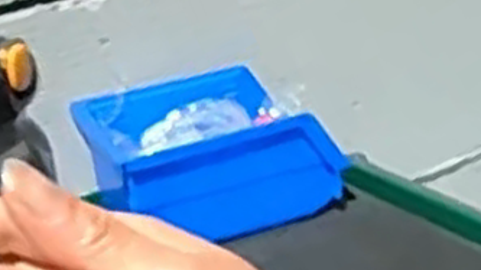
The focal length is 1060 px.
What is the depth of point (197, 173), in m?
0.618
